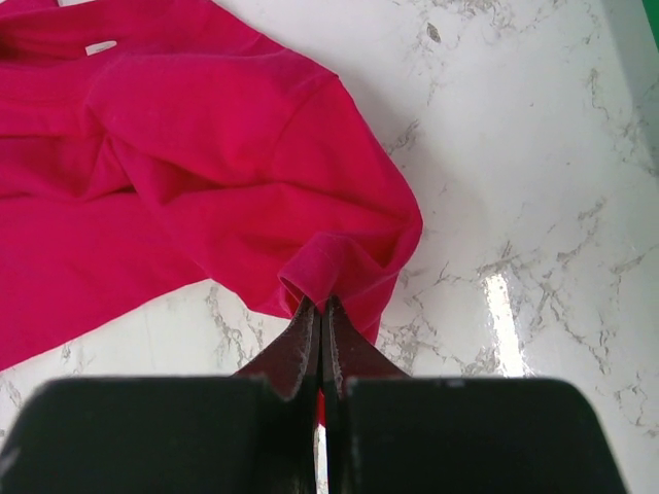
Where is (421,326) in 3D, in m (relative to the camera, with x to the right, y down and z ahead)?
(0.056, 0.047, 0.241)

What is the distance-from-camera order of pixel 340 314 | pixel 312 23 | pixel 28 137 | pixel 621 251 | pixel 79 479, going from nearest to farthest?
1. pixel 79 479
2. pixel 340 314
3. pixel 621 251
4. pixel 312 23
5. pixel 28 137

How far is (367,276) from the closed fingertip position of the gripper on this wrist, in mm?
38

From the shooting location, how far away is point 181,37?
281 mm

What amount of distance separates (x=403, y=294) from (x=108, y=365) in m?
0.233

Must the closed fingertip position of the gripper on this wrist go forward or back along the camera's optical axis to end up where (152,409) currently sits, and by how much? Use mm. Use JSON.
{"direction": "back", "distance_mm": 116}

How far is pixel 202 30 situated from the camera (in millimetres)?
278

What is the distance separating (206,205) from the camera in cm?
24.5

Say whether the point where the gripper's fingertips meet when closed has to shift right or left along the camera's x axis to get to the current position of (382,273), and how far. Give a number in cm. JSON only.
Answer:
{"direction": "right", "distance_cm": 2.8}

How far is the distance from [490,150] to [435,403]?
0.742 ft

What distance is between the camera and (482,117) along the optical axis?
232 millimetres

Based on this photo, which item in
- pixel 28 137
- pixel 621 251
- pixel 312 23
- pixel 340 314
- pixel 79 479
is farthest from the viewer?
pixel 28 137

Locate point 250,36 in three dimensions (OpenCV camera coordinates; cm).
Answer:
(-5.1, -14.1, 26.7)

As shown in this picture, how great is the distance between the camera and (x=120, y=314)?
11.74 inches

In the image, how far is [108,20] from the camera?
0.288 m

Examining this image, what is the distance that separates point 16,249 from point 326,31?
0.924 ft

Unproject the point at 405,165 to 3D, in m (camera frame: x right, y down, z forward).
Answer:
(0.047, -0.050, 0.245)

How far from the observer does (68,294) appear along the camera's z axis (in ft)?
0.998

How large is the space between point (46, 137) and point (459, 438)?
35.5cm

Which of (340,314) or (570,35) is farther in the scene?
(570,35)

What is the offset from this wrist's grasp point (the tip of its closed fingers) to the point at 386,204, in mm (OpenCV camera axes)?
(34, -45, 73)

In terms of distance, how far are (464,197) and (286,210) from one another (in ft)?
0.342

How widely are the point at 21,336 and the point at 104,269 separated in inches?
4.16

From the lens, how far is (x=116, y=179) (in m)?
0.279

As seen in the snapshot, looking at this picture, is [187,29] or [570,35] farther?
[187,29]

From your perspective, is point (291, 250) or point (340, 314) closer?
point (340, 314)

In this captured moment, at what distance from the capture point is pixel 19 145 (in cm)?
29.1
